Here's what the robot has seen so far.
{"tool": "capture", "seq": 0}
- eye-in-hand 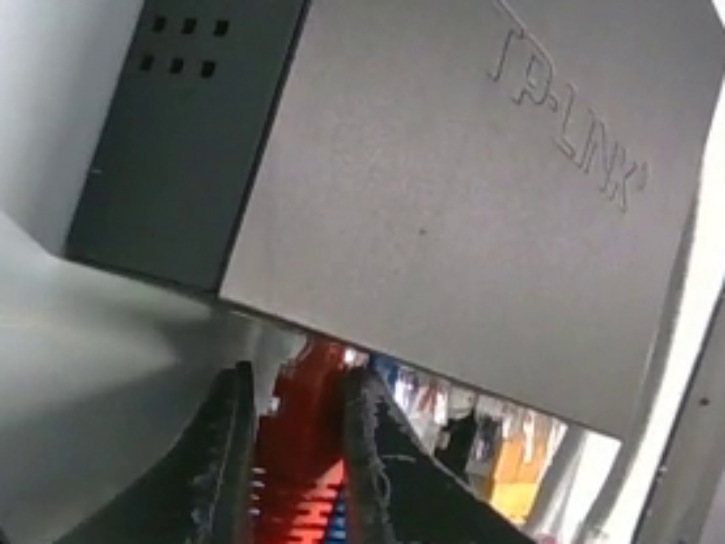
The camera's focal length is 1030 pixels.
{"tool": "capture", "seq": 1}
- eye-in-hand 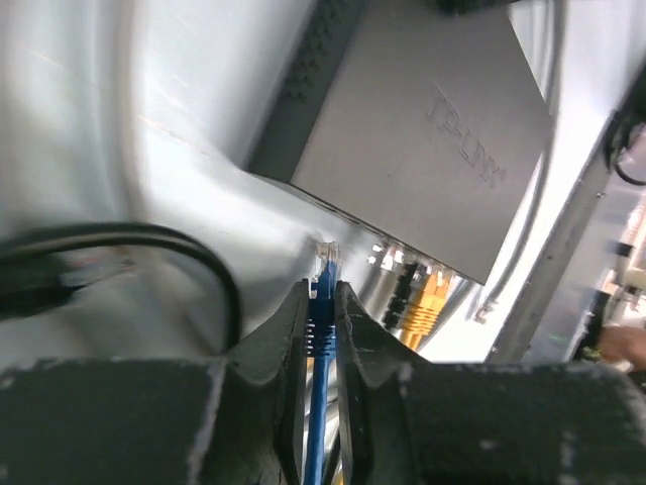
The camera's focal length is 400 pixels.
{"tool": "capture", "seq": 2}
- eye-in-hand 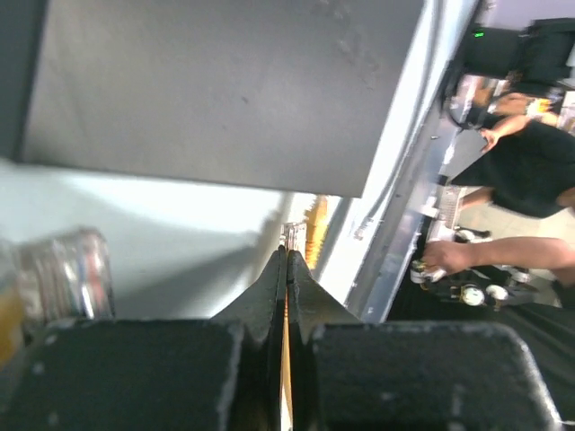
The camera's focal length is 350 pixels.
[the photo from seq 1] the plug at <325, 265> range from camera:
14.9 centimetres.
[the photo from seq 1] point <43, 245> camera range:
8.2 centimetres.
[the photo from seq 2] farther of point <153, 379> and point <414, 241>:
Point <414, 241>.
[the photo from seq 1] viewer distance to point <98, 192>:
9.7 centimetres.
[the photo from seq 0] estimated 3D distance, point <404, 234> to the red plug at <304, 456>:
3.6 centimetres.
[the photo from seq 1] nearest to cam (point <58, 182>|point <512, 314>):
Point <58, 182>.
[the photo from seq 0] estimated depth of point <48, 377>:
13.3 centimetres.
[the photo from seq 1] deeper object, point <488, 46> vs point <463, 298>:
Point <463, 298>.
